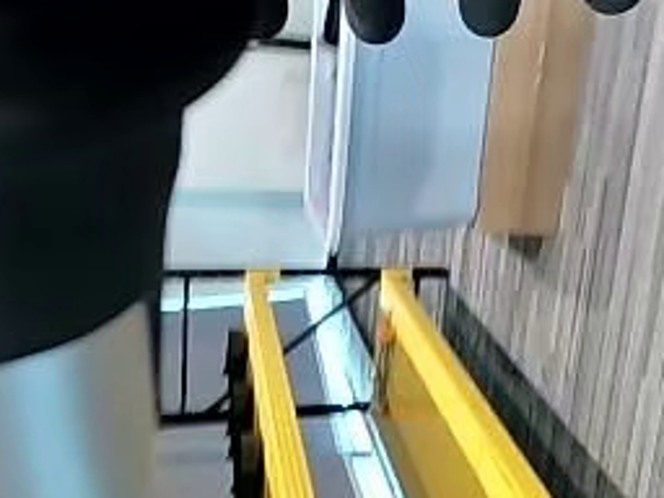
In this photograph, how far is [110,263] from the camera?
0.07m

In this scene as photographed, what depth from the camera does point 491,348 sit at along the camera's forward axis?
5.025ft

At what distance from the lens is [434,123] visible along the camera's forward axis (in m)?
1.16

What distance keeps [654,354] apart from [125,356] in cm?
102.8

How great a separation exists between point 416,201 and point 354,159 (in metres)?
0.12

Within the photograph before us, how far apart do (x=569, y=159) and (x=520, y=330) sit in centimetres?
34.7

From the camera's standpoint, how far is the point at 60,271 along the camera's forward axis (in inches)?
2.63

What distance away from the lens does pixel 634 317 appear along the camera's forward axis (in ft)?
3.42

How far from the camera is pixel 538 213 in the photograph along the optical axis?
125.0 cm

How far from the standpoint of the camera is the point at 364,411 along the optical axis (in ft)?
6.18

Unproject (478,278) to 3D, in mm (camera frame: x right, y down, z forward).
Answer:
(285, 58, 1579)

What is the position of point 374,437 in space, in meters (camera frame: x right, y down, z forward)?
(0.096, 0.392, 1.778)

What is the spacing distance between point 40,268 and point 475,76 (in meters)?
1.13

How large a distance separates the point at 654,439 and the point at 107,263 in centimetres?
106.6

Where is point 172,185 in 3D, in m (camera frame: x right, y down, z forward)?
(-0.013, -0.006, 0.071)

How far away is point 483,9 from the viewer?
18.0 cm

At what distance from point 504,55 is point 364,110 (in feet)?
0.72

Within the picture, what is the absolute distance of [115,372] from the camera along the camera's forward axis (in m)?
0.08
